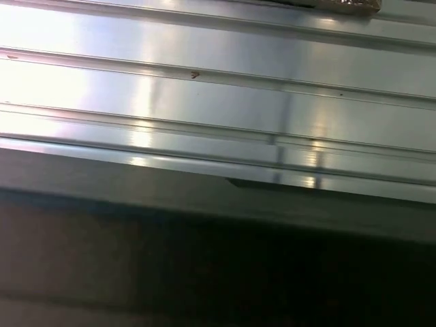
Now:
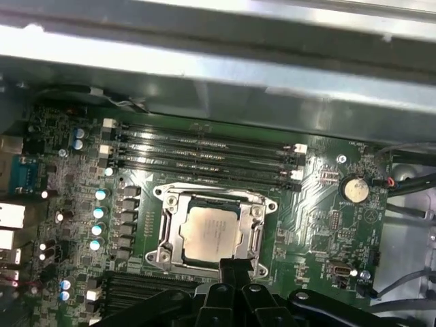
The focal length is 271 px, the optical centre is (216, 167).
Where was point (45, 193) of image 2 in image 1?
out of view
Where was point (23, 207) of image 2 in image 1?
out of view
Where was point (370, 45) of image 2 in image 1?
moved
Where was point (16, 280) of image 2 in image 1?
out of view
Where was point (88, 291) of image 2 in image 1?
out of view
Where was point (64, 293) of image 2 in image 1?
out of view
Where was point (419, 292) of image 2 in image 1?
out of view
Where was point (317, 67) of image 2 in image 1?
moved
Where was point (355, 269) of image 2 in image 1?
out of view
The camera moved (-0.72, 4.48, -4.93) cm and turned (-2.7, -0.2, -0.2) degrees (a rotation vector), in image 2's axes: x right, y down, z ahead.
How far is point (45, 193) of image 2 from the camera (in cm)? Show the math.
In image 1: out of view, so can't triangulate
Estimated depth ≈ 21.2 cm
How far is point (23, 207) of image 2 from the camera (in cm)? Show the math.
In image 1: out of view, so can't triangulate
Estimated depth ≈ 19.5 cm
